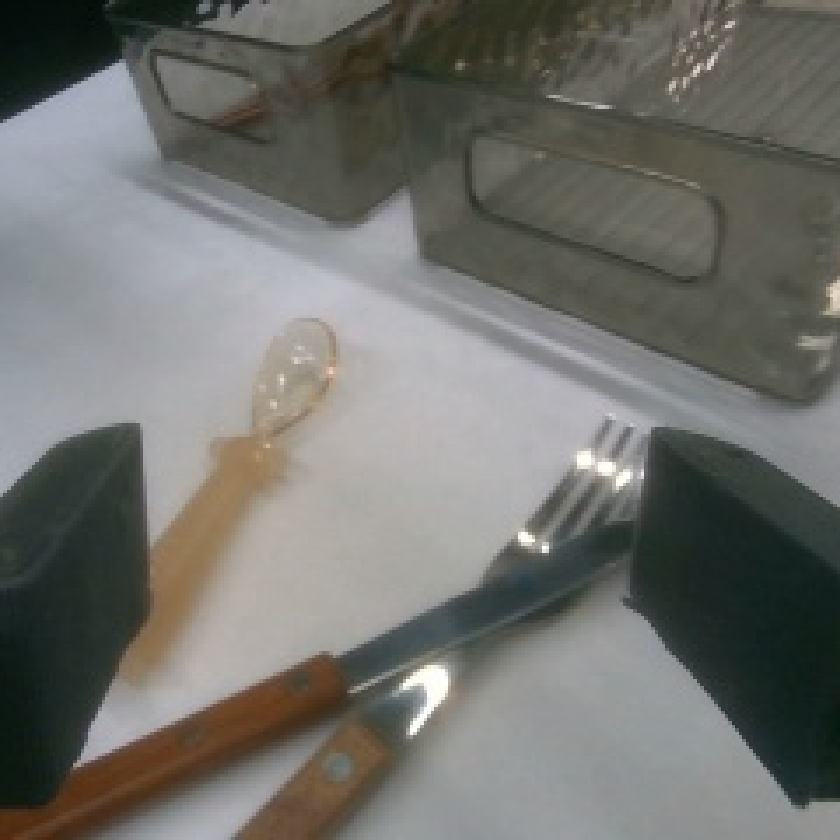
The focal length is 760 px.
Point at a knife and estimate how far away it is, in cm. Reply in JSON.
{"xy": [299, 694], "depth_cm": 17.7}
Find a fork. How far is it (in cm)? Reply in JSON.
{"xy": [593, 498], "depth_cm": 21.0}
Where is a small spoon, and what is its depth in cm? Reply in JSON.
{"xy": [299, 365], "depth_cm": 27.1}
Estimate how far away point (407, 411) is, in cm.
24.8
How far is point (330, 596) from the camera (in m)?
0.21
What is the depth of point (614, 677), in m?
0.18
